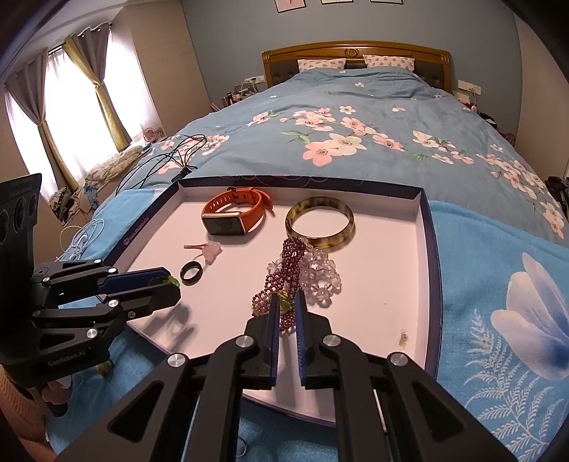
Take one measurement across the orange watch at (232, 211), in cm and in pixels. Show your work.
Physical span ~ 6.8 cm
Edges: (209, 233), (258, 189)
Span in the image = sqrt((258 - 209)**2 + (233 - 189)**2) = 66 px
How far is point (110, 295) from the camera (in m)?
0.103
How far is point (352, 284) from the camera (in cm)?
15.1
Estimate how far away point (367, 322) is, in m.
0.130
